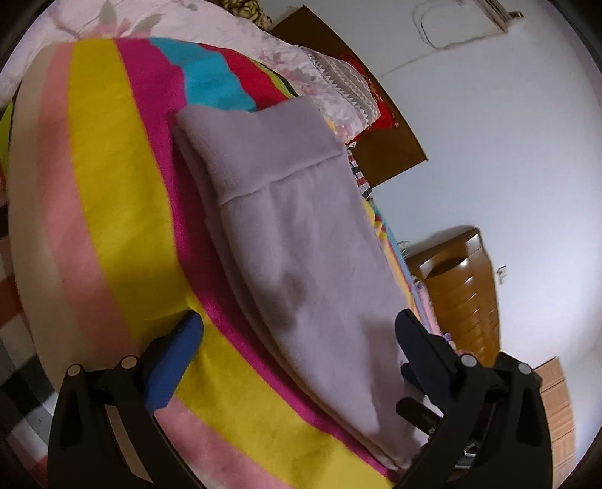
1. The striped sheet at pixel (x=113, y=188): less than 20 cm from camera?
yes
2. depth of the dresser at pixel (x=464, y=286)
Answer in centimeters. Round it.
140 cm
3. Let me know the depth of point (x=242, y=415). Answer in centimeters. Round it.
9 cm
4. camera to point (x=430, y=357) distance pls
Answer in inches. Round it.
3 in
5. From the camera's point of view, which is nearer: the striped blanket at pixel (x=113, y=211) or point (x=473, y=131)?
the striped blanket at pixel (x=113, y=211)
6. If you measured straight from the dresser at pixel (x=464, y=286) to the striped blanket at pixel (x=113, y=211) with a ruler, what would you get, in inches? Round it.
74 in
